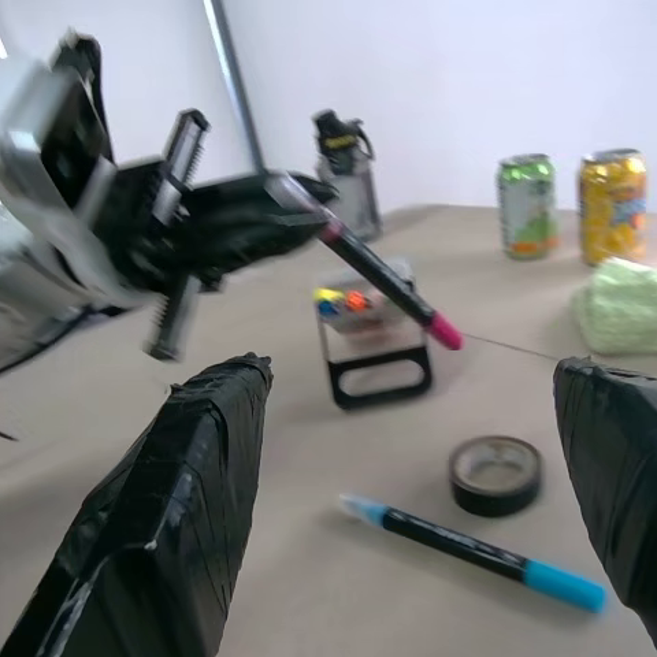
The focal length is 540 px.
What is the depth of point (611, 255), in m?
0.51
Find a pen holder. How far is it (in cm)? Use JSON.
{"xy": [368, 336], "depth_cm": 39.3}
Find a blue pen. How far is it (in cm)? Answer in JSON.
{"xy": [539, 575], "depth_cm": 23.6}
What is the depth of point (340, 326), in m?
0.38
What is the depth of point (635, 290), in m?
0.41
